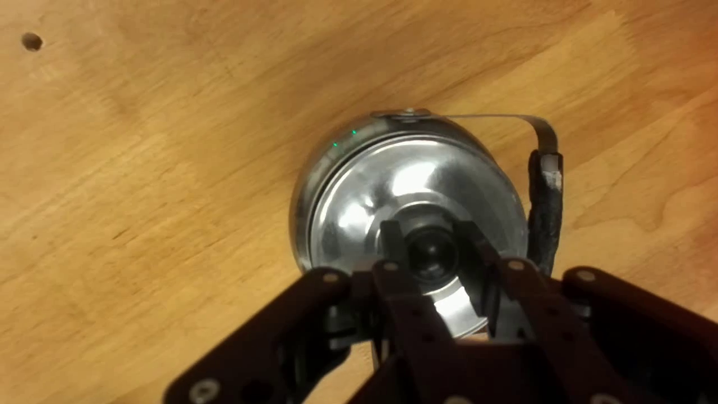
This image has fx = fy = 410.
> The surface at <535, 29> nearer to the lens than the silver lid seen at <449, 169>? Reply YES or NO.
NO
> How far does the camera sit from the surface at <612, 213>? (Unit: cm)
28.0 centimeters
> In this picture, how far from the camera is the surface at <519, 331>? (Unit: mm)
108 millimeters
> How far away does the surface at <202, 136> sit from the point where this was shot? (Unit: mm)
239 millimeters
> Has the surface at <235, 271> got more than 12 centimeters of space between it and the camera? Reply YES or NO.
YES
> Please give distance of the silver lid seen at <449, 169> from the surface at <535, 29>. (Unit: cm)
13.3 centimeters
